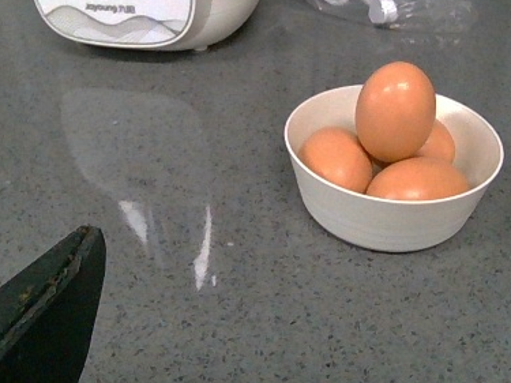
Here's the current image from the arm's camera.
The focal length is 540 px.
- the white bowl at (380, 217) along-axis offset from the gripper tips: 13 cm.
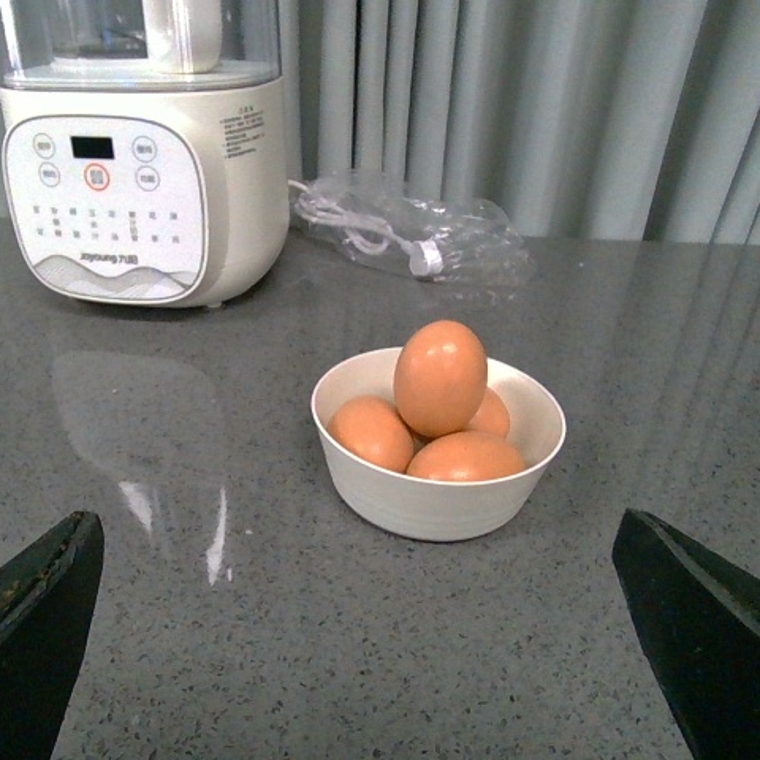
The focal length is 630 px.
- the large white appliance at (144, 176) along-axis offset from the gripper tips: 36 cm.
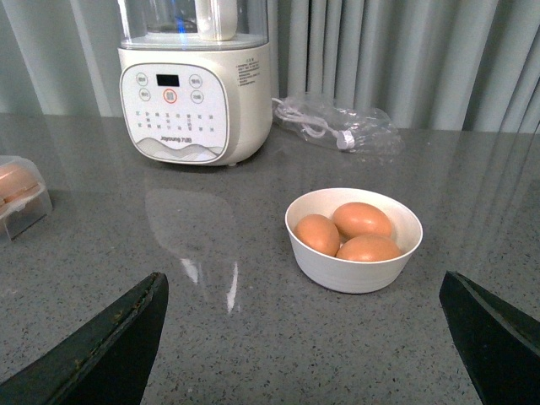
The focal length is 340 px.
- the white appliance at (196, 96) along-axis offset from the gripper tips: 36 cm.
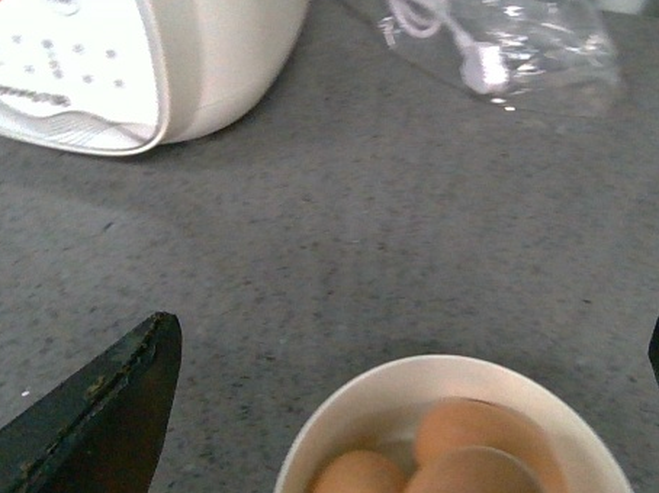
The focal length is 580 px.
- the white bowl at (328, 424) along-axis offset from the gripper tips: 6 cm.
